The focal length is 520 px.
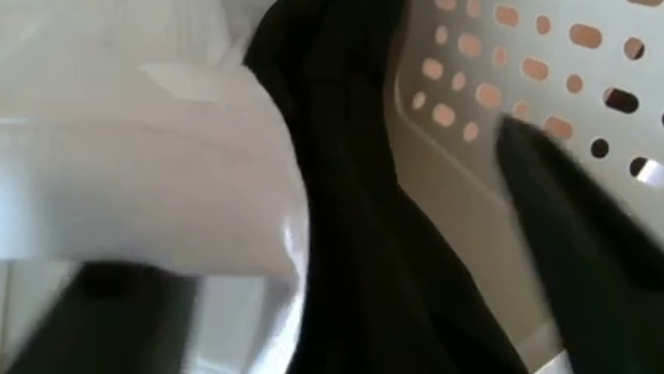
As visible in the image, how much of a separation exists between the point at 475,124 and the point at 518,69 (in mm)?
55

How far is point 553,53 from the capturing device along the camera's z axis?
36.4cm

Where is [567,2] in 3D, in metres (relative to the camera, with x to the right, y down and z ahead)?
(0.160, -0.125, 0.344)

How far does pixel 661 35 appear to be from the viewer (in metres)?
0.30

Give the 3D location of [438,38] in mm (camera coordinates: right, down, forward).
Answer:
(93, -129, 445)

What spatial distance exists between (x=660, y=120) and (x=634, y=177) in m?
0.04

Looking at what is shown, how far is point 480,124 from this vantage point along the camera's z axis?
41.4 centimetres

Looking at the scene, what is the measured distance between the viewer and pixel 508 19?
0.39 meters

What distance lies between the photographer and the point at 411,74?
466 millimetres

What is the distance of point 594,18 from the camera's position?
33.2 cm

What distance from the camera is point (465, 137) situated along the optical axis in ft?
1.39

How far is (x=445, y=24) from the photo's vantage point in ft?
1.44

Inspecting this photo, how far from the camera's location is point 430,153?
0.44m

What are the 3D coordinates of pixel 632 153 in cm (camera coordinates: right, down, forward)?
(19.2, -2.2, 32.9)
